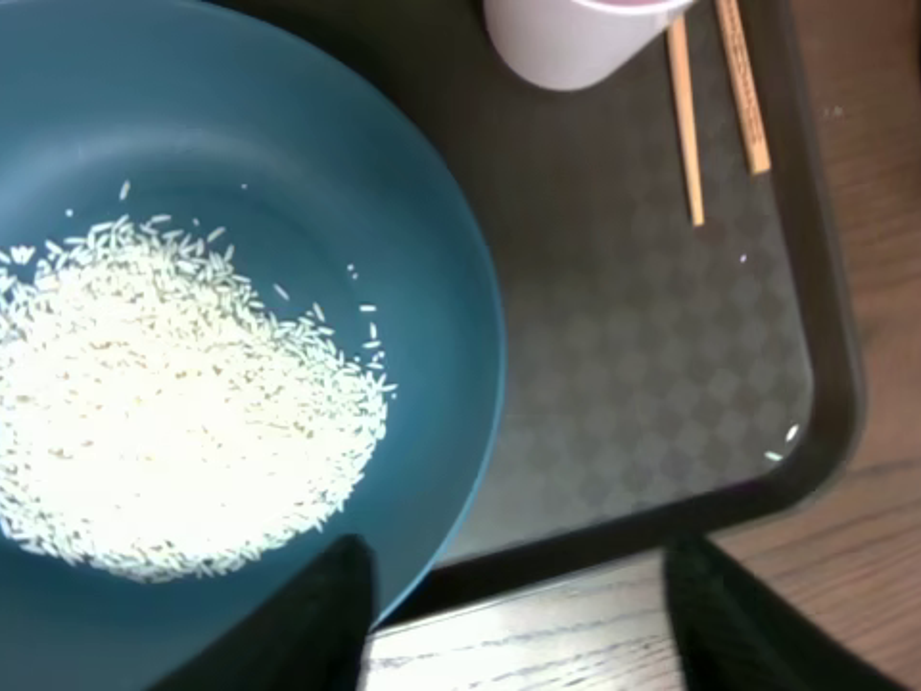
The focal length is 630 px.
Sideways distance, fingertips to the light-blue bowl seen at <68, 96> (centimeters)? No need to be exact. Use a full sentence.
=> The sideways correction needed to align the end effector with the light-blue bowl seen at <68, 96> is 14 centimeters left.
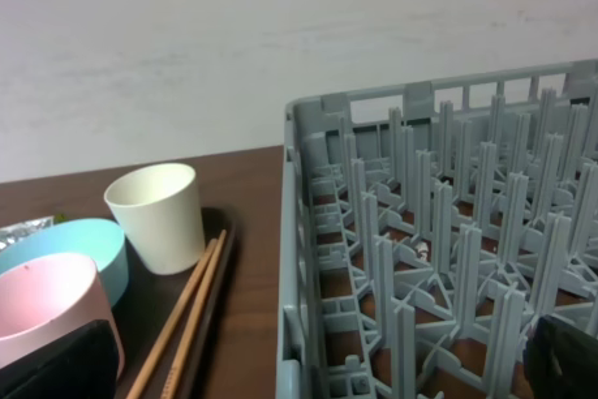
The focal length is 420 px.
Sideways distance, fingertips to the light-blue bowl seen at <91, 236> (centimeters)? No need to be exact. Use a full sentence.
=> The sideways correction needed to align the end effector with the light-blue bowl seen at <91, 236> is 21 centimeters left.
